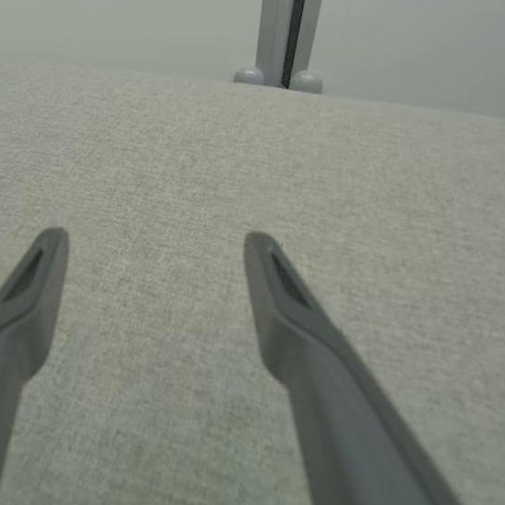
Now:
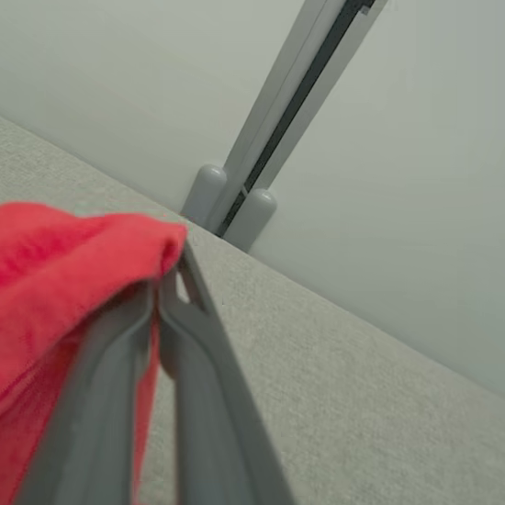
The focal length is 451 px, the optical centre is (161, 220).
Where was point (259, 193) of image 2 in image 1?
[300, 75]
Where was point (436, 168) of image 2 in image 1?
out of view
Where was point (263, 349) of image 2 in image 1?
[348, 129]
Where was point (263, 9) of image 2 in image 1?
out of view
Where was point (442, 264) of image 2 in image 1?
out of view
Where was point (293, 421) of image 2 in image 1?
[401, 168]
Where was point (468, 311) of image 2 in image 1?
out of view
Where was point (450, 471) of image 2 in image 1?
out of view
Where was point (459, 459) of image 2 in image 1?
out of view
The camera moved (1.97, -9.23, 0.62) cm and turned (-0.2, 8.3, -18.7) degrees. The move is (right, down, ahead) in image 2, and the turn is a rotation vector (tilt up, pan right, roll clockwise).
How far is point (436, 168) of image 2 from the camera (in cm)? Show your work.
Same point in image 1: out of view, so can't triangulate
Depth by eye ≈ 46.6 cm
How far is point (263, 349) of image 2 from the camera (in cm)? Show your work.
Same point in image 1: (348, 129)
Lens distortion: small
Corrected for the turn = (348, 129) rotated by (0.2, -8.3, 18.7) degrees = (295, 183)
Shift in y = 183 - 349 = -166 px
Pixels from centre = 183 - 220 = -37 px
Depth = (focal length * move down - pixels from centre * move ahead) / shift = (451 * (-9.23) - (-37) * 0.62) / (-166) = (-4162.73 - (-22.94)) / (-166) = -4139.79 / (-166) = 24.9 cm
